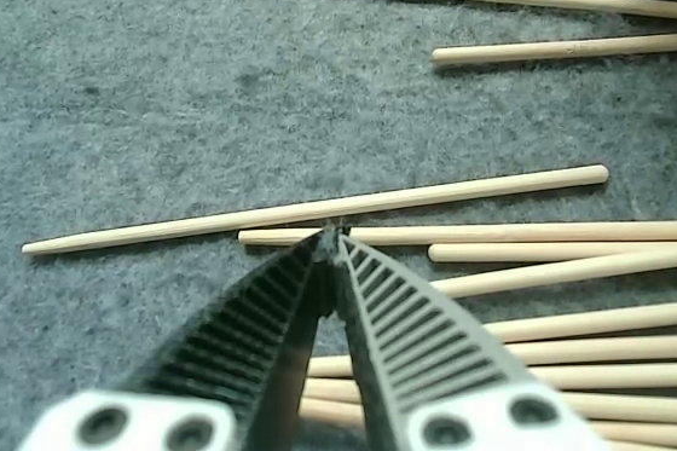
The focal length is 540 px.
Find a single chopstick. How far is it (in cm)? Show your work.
Pixel: (327, 209)
Edges: (22, 248), (607, 172)
Size in pixels = sqrt((607 - 22)**2 + (248 - 172)**2) = 590 px
Real size ~ 19.3 cm
Distance from the camera = focal length * real size / size in pixels = 540 * 19.3 / 590 = 17.7 cm
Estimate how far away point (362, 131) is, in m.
0.189
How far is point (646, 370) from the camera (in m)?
0.145
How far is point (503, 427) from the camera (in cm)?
7.1
